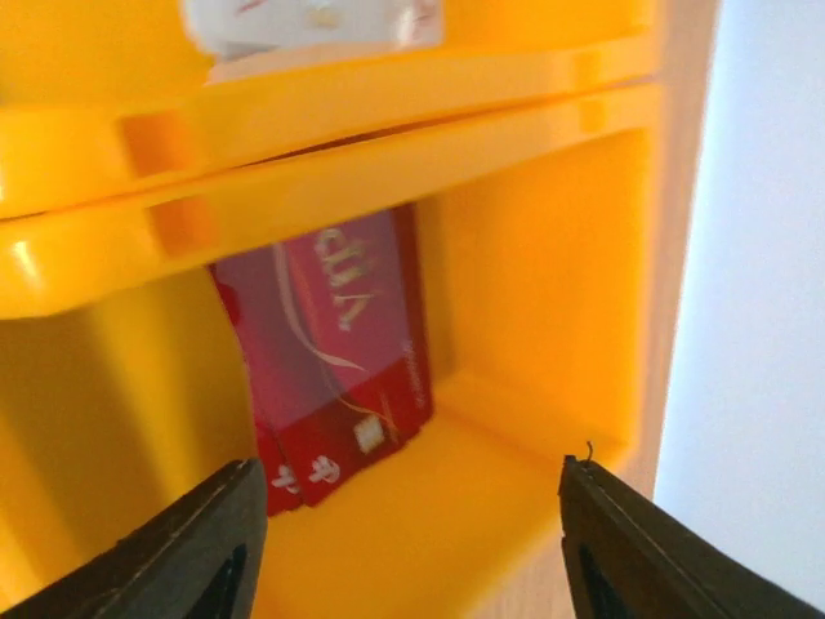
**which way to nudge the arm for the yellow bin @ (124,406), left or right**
left

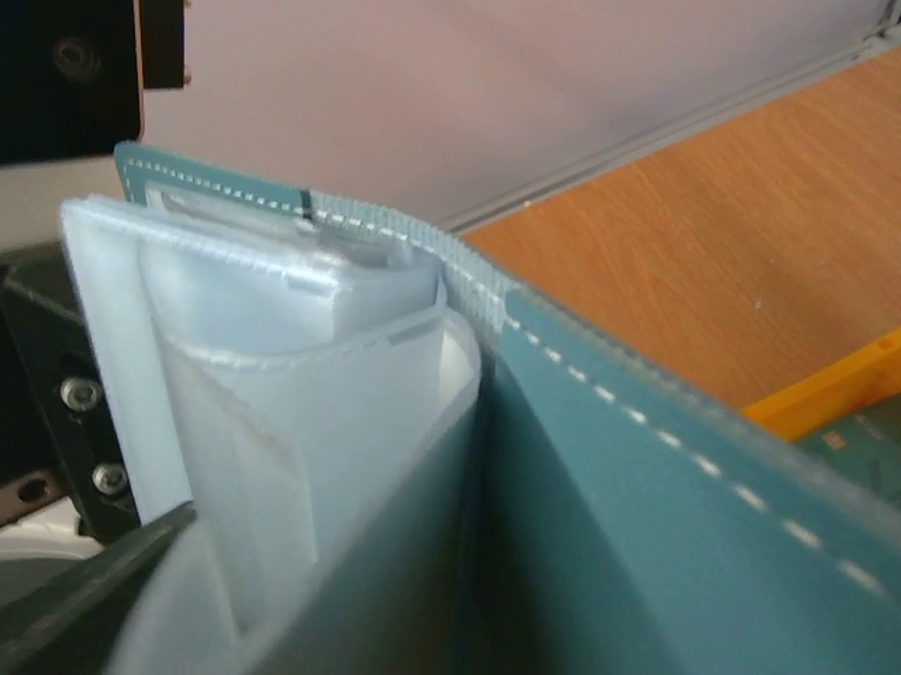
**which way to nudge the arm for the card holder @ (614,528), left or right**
right

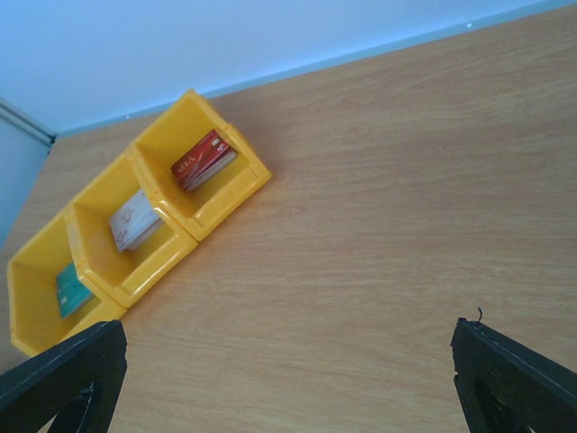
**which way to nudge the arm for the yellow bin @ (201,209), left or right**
left

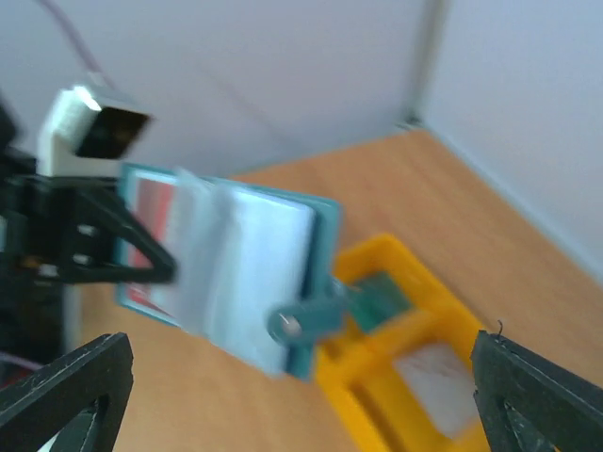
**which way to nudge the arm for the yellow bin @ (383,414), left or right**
right

